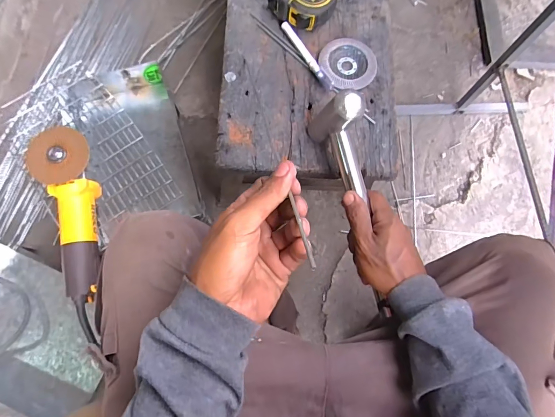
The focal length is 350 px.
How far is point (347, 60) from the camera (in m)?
0.497
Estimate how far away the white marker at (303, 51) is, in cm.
49.6
